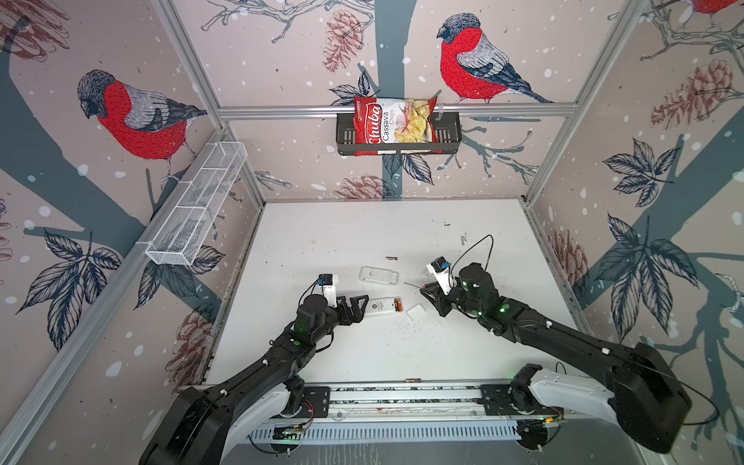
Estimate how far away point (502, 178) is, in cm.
120.4
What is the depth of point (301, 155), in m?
1.11
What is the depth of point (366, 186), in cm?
123.5
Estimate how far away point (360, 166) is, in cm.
115.5
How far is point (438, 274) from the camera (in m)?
0.73
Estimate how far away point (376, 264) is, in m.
1.02
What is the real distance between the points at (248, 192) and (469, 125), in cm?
92.8
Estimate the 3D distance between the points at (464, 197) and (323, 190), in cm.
63.8
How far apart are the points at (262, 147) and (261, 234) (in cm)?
34.1
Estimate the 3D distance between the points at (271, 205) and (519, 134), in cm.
105.4
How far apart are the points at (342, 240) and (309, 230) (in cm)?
14.9
